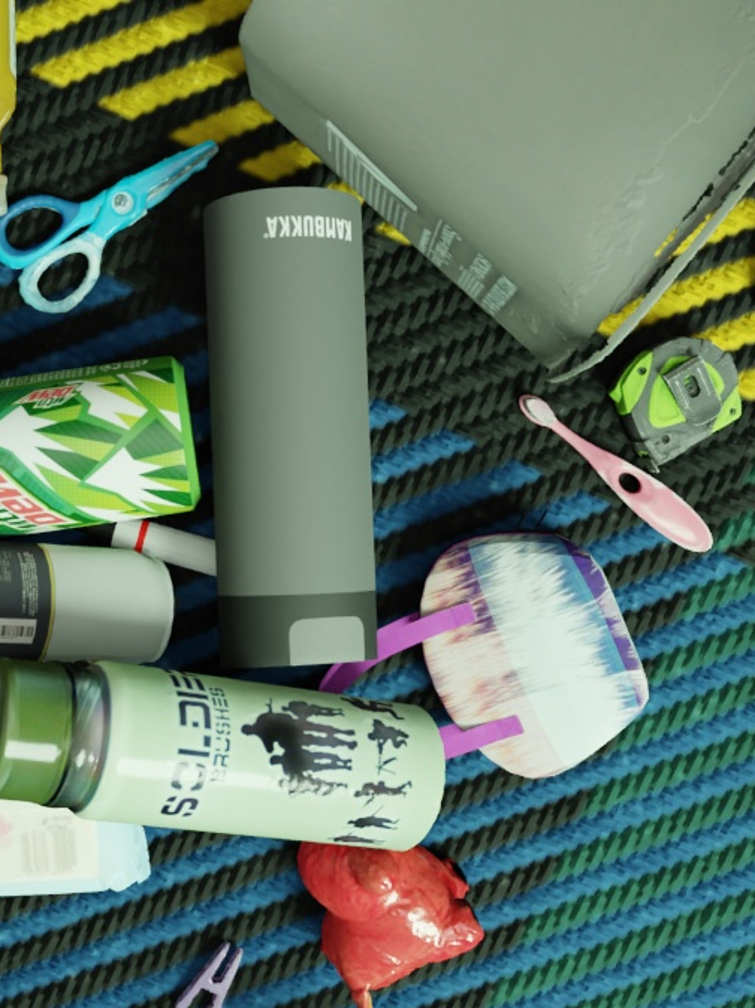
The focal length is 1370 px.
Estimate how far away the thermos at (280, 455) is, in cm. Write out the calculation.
Edge pixels: (286, 186), (302, 664)
True size across the line of sight ≈ 24.9 cm
Apparent size = sqrt((302 - 286)^2 + (664 - 186)^2) = 478 px
Depth = focal length * true size / apparent size = 1370 * 24.9 / 478 = 71.4 cm
